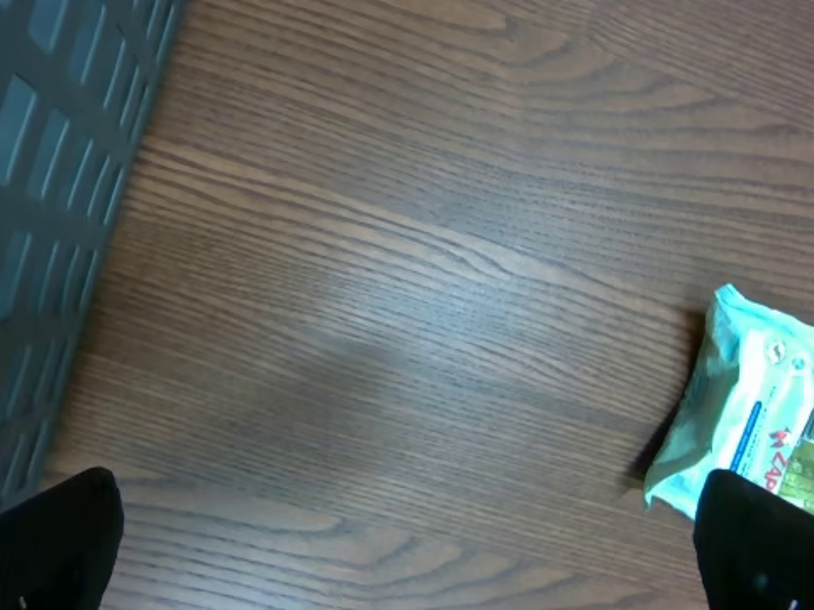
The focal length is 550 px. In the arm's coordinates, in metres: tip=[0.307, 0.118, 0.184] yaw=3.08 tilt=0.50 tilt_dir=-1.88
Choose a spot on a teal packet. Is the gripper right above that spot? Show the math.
Teal packet: pixel (767, 354)
Spot straight below the gripper: (348, 380)
Offset right in the picture ≈ 0.213 m
Offset up in the picture ≈ 0.015 m
Picture right, in the arm's axes = (cos(yaw), sin(yaw)) = (cos(3.08), sin(3.08)) = (-0.998, 0.062)
Picture up, in the arm's axes = (-sin(yaw), cos(yaw)) = (-0.062, -0.998)
Move = offset right × picture right + offset up × picture up = 0.213 × (-0.998, 0.062) + 0.015 × (-0.062, -0.998) = (-0.214, -0.002) m
New position = tip + move = (0.307, 0.118) + (-0.214, -0.002) = (0.093, 0.116) m
Length of the move = √((-0.214)² + (-0.002)²) = 0.214 m
Lined up (within 0.02 m)? 0.214 ≥ 0.02, so no
